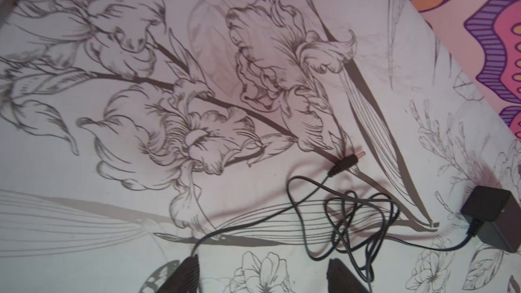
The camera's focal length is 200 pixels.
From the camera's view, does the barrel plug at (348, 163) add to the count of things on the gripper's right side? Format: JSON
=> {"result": "yes"}
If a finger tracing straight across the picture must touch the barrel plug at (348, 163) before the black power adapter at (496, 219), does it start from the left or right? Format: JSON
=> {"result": "left"}
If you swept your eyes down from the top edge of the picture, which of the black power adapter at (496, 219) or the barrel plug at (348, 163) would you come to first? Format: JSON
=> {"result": "the barrel plug"}
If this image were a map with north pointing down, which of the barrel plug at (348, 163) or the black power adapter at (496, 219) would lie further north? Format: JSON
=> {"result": "the black power adapter"}
